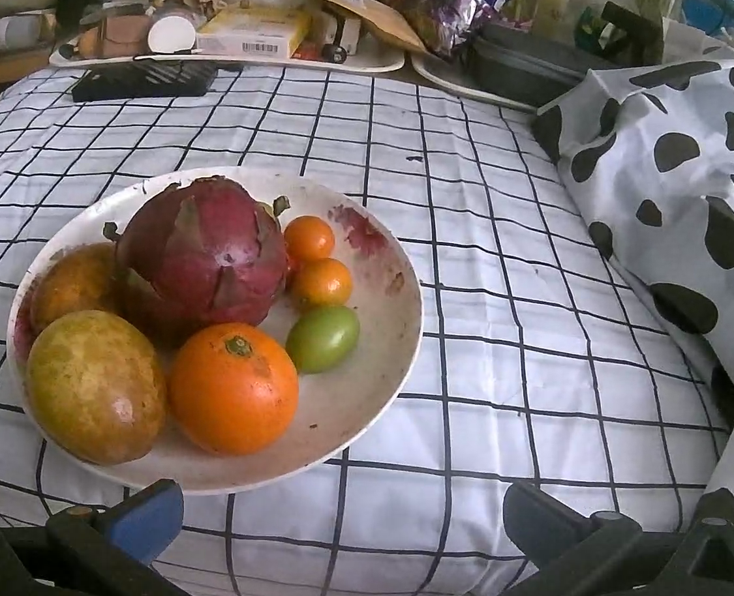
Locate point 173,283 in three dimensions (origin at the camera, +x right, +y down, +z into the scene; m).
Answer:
(-0.074, -0.007, 0.177)

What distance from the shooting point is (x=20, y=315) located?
191 millimetres

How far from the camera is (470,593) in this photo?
0.194 meters

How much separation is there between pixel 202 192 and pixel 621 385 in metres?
0.247

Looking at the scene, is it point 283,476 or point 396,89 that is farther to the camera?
point 396,89

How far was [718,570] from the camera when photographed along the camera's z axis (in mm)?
60

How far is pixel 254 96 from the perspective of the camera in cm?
43.2

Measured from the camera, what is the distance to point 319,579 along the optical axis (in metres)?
0.182

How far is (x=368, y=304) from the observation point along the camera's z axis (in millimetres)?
253

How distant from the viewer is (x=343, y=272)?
0.245 m

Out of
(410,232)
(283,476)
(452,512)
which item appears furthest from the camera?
(410,232)

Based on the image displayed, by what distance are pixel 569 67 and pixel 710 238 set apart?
25.3 centimetres

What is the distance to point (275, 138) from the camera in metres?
0.380

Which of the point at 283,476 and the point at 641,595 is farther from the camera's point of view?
the point at 283,476

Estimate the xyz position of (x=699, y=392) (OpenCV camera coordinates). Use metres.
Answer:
(0.224, 0.054, 0.268)

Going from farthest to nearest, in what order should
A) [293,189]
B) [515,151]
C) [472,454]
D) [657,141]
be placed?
[515,151], [657,141], [293,189], [472,454]

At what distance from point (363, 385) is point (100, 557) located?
0.520 feet

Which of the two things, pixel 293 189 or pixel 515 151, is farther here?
pixel 515 151

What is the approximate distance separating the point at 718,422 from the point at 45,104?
64.6cm

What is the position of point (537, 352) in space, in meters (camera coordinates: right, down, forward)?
(0.097, 0.029, 0.264)

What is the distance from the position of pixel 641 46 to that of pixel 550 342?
20.35 inches

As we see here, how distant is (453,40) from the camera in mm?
500

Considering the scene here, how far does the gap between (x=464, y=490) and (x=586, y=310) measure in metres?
0.160
